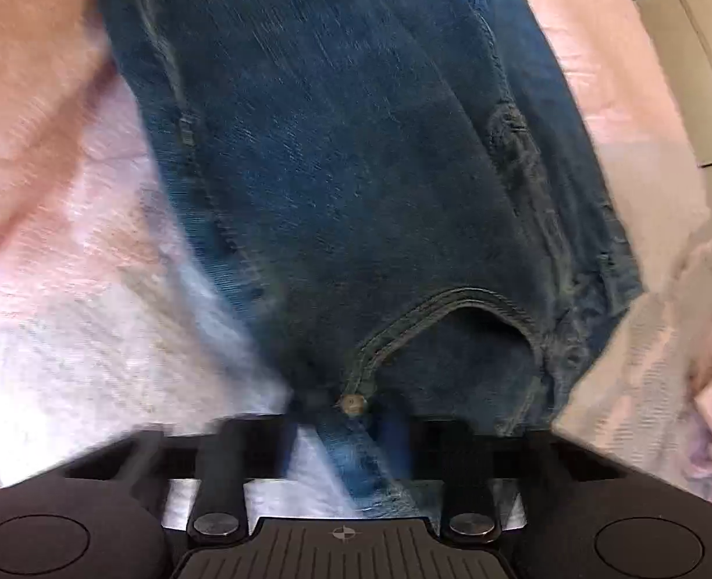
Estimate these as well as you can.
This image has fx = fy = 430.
Need depth of the point at (x=694, y=465) from the camera.
17.7 inches

Tell me how far into the scene the point at (x=201, y=565) sits, measured from the camera.
1.9 inches

i need the depth for the point at (x=571, y=569)
1.8 inches

Work out how far the point at (x=322, y=546) is from the camera's viewpoint.
2.1 inches

Distance of the point at (x=133, y=543) from camera < 1 inch? Return a boolean.
False

Taking depth into account, what's the distance between the point at (x=221, y=557) and the point at (x=694, y=465)?
26.9 inches

Please tell me the depth of the point at (x=599, y=551) as seen from the camera.
1.8 inches

How much distance separates the camera from the point at (x=221, y=557)?
2.0 inches

